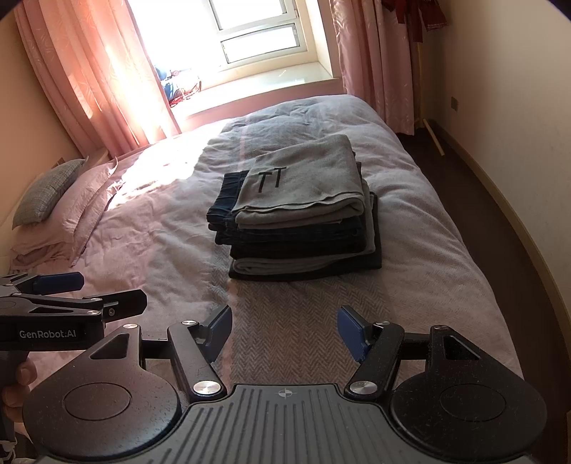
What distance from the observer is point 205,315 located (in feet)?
1.765

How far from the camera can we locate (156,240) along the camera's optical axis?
0.752m

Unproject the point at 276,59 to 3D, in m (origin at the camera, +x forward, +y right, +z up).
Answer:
(2.006, -0.043, 1.749)

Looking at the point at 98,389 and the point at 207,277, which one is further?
the point at 207,277

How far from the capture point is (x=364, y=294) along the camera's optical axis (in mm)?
475

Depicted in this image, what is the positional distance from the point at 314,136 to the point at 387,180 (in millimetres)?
382

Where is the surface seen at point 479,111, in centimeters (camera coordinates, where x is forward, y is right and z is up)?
(109.5, 117.2, 81.7)

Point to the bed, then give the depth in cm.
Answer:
(410, 249), 49.9 cm

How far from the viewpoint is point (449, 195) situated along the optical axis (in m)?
1.276

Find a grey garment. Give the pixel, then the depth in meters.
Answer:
(307, 185), 0.475 meters

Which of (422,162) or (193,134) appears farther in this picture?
(422,162)

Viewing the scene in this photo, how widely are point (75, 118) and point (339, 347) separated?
238.6 centimetres

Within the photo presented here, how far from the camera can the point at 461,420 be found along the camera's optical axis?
39mm

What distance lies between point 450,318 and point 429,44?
1.810m

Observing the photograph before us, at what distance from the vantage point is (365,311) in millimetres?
450

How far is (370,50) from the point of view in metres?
1.244

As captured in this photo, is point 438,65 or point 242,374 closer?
point 242,374

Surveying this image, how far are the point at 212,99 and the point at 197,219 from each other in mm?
1550

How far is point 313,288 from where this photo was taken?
526 mm
